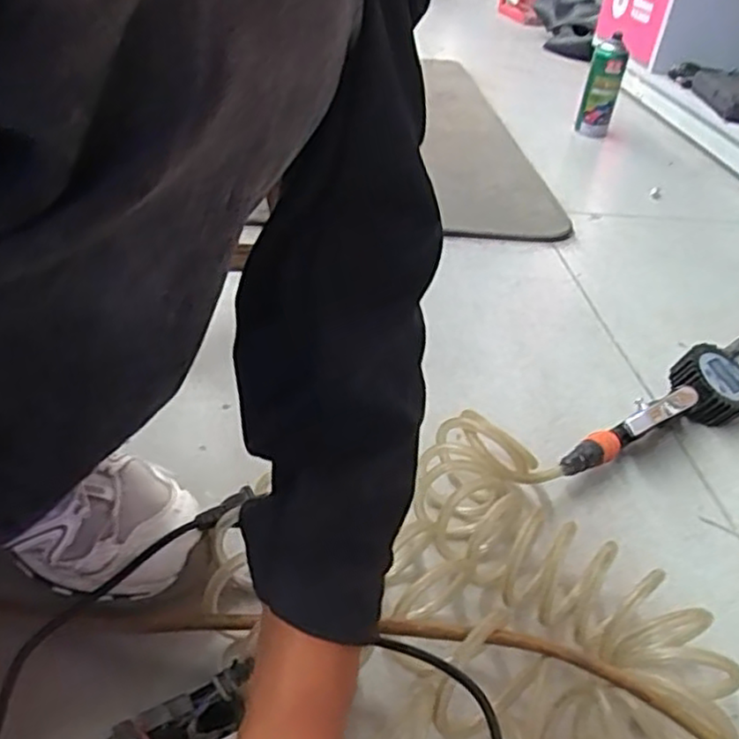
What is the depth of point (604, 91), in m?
1.334
